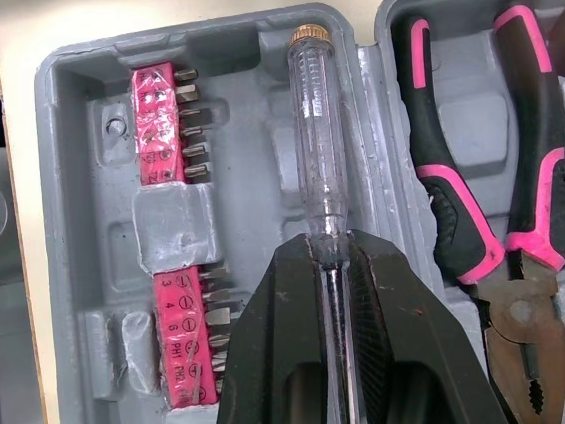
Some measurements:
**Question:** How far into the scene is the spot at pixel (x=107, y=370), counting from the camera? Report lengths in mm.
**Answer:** Close to 139 millimeters.

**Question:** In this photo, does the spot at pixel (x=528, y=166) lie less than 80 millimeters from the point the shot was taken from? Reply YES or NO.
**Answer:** NO.

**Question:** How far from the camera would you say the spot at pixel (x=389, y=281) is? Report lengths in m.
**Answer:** I'd estimate 0.071 meters.

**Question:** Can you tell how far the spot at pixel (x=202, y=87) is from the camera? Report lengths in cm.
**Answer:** It's 15.5 centimeters away.

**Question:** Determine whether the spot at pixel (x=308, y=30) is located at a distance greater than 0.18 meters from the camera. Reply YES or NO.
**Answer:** NO.

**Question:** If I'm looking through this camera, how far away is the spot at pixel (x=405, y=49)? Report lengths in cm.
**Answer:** I'd say 14.1 centimeters.

